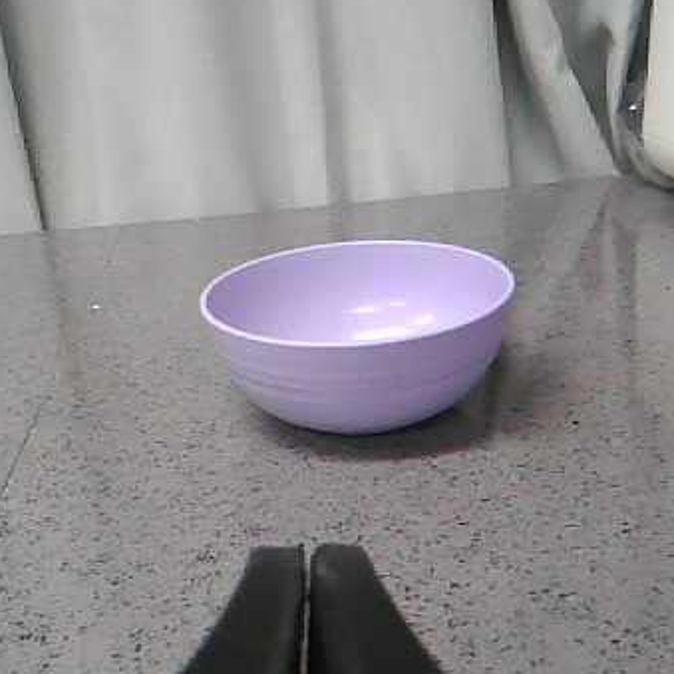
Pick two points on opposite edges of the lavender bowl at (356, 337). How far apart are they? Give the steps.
Physical span ≈ 11.3 cm
Opposite edges: (215, 337), (502, 337)
Span in the image = 502 − 215 = 287 px
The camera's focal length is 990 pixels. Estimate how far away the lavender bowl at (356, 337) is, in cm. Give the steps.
Distance from the camera = focal length × physical span / span in the image = 990 × 11.3 / 287 = 39.0 cm
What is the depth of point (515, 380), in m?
0.46
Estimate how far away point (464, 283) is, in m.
0.45
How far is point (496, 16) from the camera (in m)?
0.77
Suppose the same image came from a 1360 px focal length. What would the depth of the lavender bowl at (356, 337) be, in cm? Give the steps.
Distance from the camera = focal length × physical span / span in the image = 1360 × 11.3 / 287 = 53.5 cm
